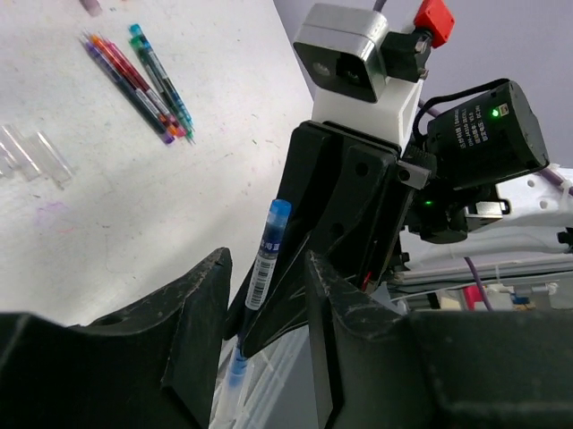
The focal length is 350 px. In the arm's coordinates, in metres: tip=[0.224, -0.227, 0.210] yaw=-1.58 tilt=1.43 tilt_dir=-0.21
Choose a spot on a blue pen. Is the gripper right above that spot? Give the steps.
Blue pen: at (277, 219)
Going straight down, the gripper lands at: (47, 306)
Error right in the image ≈ 0.013 m
Error up in the image ≈ 0.023 m
Image right, in the arm's axes = (cos(yaw), sin(yaw)) = (cos(-1.58), sin(-1.58)) = (-0.009, -1.000)
Image up, in the arm's axes = (-sin(yaw), cos(yaw)) = (1.000, -0.009)
Move = error right × image right + error up × image up = 0.013 × (-0.009, -1.000) + 0.023 × (1.000, -0.009) = (0.023, -0.013) m
Goal = tip + move = (0.224, -0.227) + (0.023, -0.013) = (0.247, -0.240) m
Length of the move = √(0.023² + (-0.013)²) = 0.026 m
Lined up (within 0.02 m)? 0.026 ≥ 0.02, so no
